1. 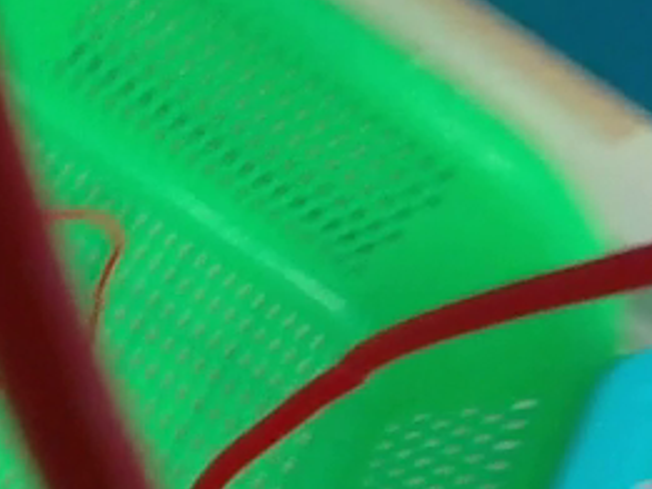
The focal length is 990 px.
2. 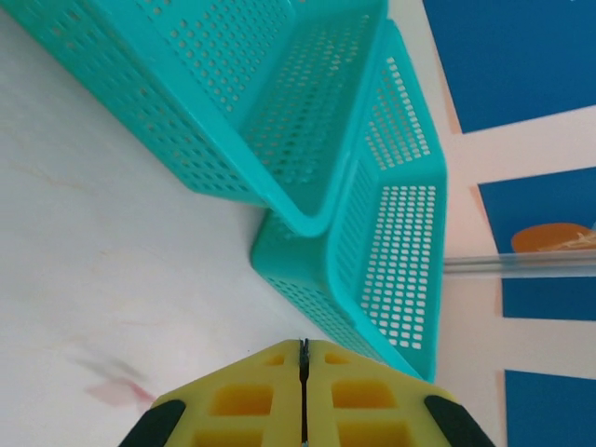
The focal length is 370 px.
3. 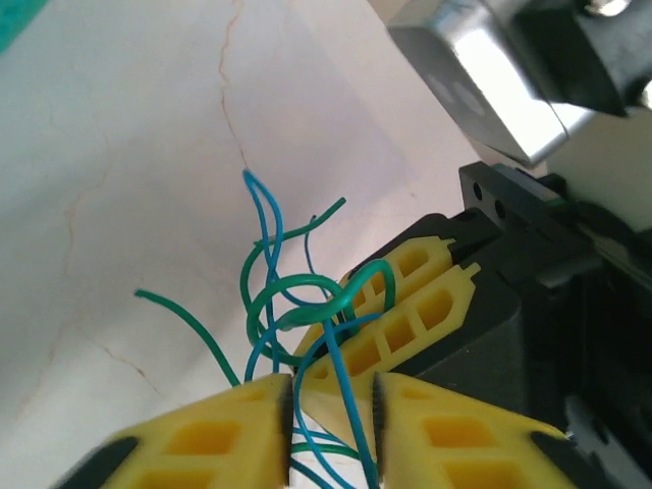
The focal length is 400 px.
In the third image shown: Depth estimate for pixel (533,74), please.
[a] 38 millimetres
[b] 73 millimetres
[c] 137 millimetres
b
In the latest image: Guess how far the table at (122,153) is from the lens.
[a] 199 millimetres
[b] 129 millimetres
a
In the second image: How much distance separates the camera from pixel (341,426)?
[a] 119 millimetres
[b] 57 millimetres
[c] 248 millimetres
b
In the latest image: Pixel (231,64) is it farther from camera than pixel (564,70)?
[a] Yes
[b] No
a
